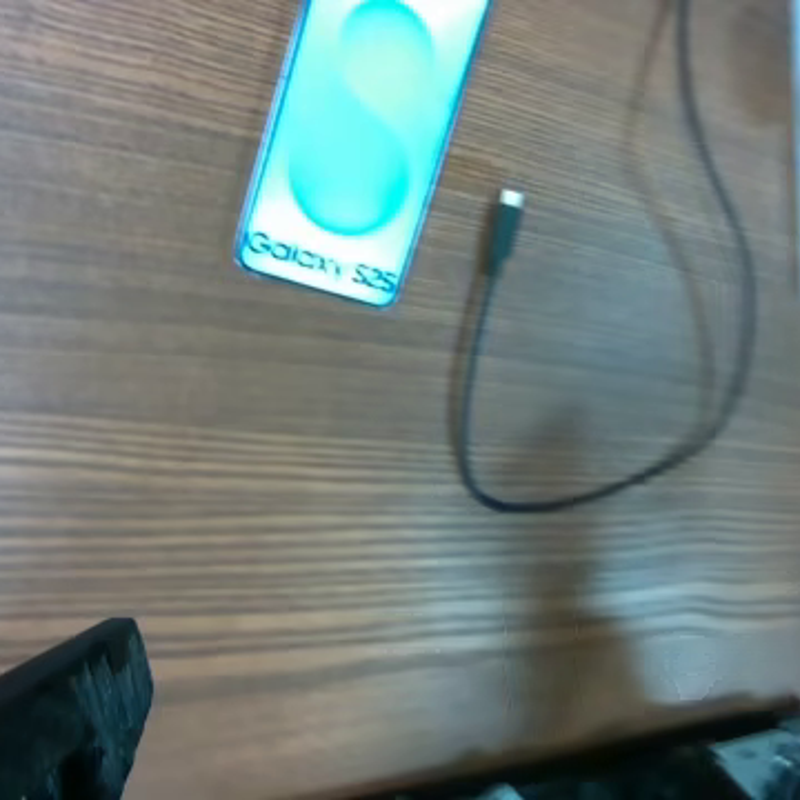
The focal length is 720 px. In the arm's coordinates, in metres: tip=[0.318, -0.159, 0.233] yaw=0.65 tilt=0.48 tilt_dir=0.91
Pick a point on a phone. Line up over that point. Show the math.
Phone: pixel (381, 52)
Where the gripper would land: (239, 307)
Error right in the picture: about 0.063 m
Error up in the picture: about 0.101 m
Picture right, in the arm's axes = (cos(yaw), sin(yaw)) = (cos(0.65), sin(0.65)) = (0.796, 0.605)
Picture up, in the arm's axes = (-sin(yaw), cos(yaw)) = (-0.605, 0.796)
Move = error right * picture right + error up * picture up = 0.063 * (0.796, 0.605) + 0.101 * (-0.605, 0.796) = (-0.011, 0.119) m
Goal = tip + move = (0.318, -0.159) + (-0.011, 0.119) = (0.307, -0.040) m
Distance to move = sqrt((-0.011)^2 + 0.119^2) = 0.120 m
Lined up to begin with (within 0.02 m)? 0.120 >= 0.02, so no
